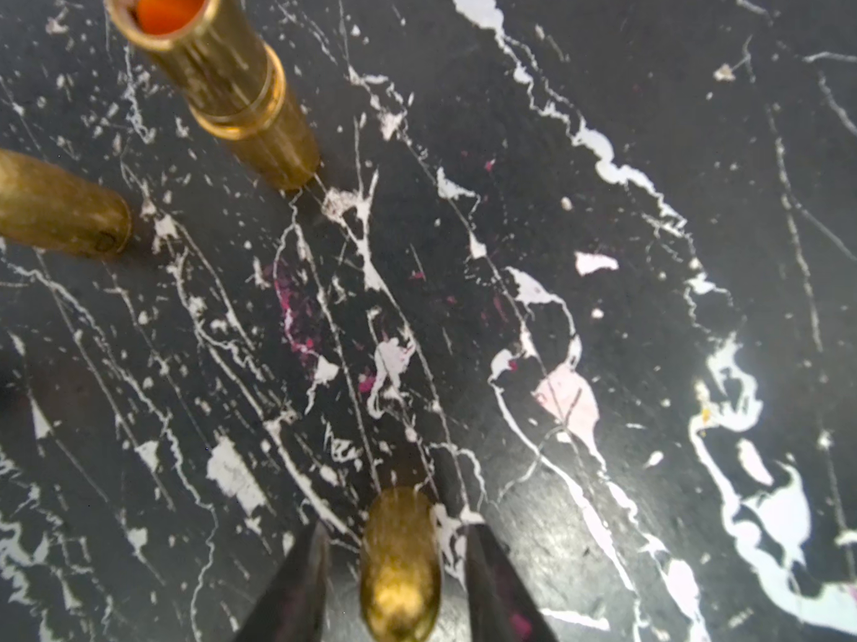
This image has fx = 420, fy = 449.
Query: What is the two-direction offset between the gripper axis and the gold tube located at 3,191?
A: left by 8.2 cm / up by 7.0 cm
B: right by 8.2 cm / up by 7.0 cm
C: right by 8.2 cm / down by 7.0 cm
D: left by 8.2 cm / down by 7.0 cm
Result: A: left by 8.2 cm / up by 7.0 cm
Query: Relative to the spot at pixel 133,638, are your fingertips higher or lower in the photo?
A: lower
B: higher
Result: B: higher
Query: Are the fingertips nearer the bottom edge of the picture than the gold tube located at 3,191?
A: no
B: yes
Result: B: yes
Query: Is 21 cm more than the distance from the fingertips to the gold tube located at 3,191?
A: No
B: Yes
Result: B: Yes
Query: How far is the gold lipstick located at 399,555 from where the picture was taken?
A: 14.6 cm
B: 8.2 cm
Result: B: 8.2 cm
